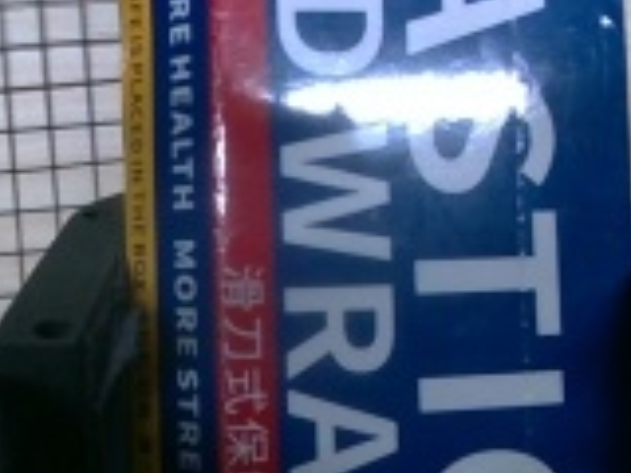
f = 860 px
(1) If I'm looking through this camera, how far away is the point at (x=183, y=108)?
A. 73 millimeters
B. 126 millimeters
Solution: A. 73 millimeters
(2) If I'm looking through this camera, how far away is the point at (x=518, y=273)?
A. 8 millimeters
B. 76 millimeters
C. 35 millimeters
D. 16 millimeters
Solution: B. 76 millimeters
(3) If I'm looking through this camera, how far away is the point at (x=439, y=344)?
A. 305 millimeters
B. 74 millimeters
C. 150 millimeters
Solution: B. 74 millimeters
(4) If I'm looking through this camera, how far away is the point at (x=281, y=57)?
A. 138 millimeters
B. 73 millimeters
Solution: B. 73 millimeters
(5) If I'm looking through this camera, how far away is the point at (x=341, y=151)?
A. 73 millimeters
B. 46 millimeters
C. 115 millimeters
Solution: A. 73 millimeters
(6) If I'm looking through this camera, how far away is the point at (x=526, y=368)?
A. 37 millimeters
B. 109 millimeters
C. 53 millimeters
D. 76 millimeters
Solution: D. 76 millimeters
